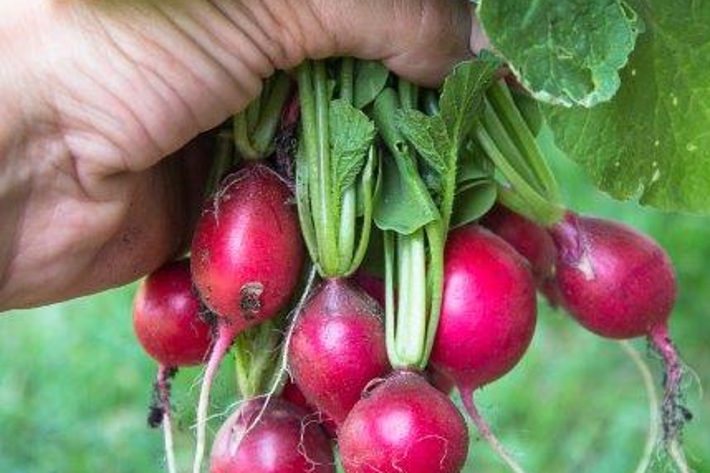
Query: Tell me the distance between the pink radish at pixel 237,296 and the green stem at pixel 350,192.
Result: About 3.8 centimetres apart.
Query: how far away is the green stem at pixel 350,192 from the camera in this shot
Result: It's 45.2 centimetres away.
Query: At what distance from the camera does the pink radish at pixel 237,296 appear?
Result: The depth is 45.8 centimetres.
